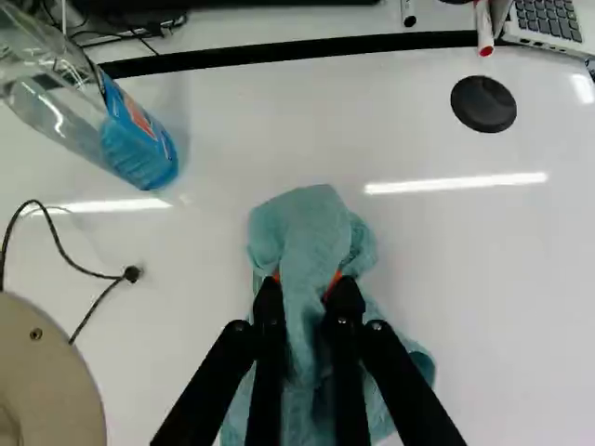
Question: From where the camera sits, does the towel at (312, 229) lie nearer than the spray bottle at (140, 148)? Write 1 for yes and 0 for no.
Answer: 1

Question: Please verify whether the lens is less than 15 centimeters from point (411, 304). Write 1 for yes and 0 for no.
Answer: 0

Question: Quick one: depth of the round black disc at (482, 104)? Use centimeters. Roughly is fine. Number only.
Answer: 29

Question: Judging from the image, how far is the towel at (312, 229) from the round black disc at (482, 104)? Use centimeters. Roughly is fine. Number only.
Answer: 33

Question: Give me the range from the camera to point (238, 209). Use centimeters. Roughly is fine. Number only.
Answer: 27

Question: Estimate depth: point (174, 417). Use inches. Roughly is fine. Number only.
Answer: 3

